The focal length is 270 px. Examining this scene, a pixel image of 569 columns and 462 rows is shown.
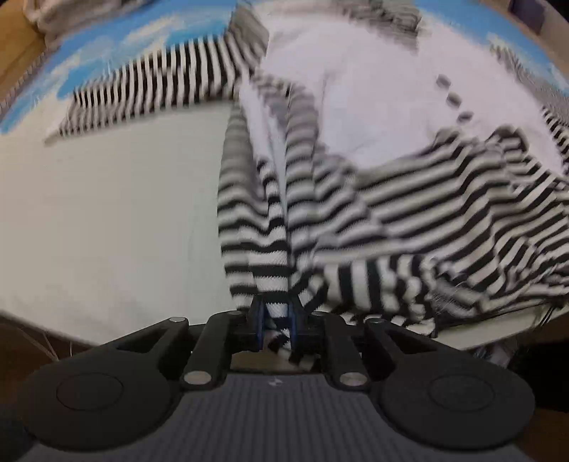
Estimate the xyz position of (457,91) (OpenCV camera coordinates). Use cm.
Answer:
(23.6, -19.1, 24.7)

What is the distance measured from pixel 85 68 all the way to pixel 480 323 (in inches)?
30.44

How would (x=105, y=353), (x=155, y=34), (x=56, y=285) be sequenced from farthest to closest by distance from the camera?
1. (x=155, y=34)
2. (x=56, y=285)
3. (x=105, y=353)

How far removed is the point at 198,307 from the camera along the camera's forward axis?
180 mm

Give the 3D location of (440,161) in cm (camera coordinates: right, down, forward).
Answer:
(15.0, -7.0, 20.2)

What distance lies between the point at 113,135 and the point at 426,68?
426mm

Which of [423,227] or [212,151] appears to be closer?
[423,227]

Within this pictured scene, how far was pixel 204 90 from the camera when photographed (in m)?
0.274

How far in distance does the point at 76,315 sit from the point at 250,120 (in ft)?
0.815

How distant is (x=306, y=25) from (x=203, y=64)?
0.197m

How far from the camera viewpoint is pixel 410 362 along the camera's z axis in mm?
62

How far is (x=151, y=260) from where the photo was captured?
0.198 m

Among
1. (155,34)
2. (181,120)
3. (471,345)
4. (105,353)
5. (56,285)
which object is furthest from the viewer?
(155,34)

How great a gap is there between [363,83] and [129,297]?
1.057 feet

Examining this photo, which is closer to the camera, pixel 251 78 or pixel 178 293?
pixel 178 293

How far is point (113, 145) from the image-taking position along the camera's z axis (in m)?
0.255

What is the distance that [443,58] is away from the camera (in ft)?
0.936

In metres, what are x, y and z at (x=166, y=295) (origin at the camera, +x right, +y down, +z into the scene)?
(-0.083, 0.044, 0.186)

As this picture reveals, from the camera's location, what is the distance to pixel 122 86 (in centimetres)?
30.9

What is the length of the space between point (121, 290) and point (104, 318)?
3.1 cm

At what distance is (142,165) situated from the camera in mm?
237

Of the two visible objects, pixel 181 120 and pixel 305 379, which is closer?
pixel 305 379

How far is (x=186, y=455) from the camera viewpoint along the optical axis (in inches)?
1.37
